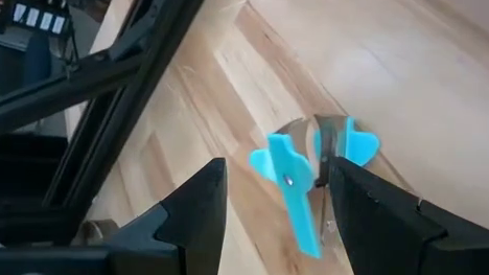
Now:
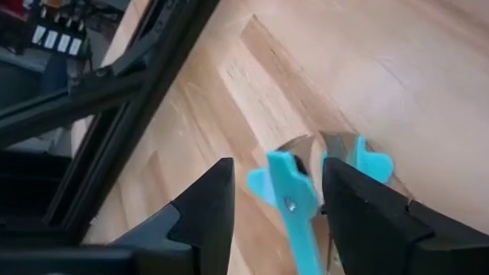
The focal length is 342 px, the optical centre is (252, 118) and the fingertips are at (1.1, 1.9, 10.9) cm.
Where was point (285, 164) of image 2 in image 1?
[284, 145]
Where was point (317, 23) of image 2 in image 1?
[309, 12]
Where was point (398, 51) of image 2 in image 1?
[386, 41]
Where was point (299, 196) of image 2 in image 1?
[297, 172]
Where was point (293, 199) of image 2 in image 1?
[291, 175]
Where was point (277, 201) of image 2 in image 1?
[276, 178]
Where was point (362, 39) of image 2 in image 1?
[352, 28]
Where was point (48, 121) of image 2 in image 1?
[47, 106]
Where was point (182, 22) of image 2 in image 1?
[175, 6]
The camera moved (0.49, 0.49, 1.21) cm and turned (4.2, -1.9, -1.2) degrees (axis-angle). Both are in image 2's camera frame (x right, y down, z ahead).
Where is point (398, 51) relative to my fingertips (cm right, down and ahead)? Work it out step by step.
In image 1: (386, 41)
Lens distortion: small
Without the rotation = (386, 41) rotated by (-4.2, 1.9, 1.2) degrees = (399, 69)
Disparity in y = 69 − 51 = 18 px
Pixels from centre = 69 − 118 = -49 px
Depth = (focal length × move down − pixels from centre × move ahead) / disparity = (342 × 0.49 − (-49) × 1.21) / 18 = (167.58 − (-59.29)) / 18 = 226.87 / 18 = 12.6 cm
Right of the camera = (x − centre x) × depth / focal length = (398 − 252) × 12.6 / 342 = 5.4 cm
Down from the camera = (y − centre y) × depth / focal length = (51 − 118) × 12.6 / 342 = -2.5 cm
From the fingertips = (right, down, depth) − fingertips = (5.4, -2.5, 12.6) − (1.1, 1.9, 10.9) = (4.3, -4.4, 1.7) cm
Between the fingers? no
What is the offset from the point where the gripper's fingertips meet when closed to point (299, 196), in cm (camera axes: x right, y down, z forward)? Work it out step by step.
In image 1: (297, 172)
Lens distortion: small
Without the rotation = (297, 172) rotated by (-4.2, 1.9, 1.2) degrees = (308, 199)
Disparity in x = 308 − 299 = 9 px, too small to triangulate
Depth ≈ 10.5 cm
Right of the camera = (x − centre x) × depth / focal length = (299 − 252) × 10.5 / 342 = 1.4 cm
Down from the camera = (y − centre y) × depth / focal length = (196 − 118) × 10.5 / 342 = 2.4 cm
From the fingertips = (right, down, depth) − fingertips = (1.4, 2.4, 10.5) − (1.1, 1.9, 10.9) = (0.3, 0.5, -0.4) cm
Between the fingers? yes
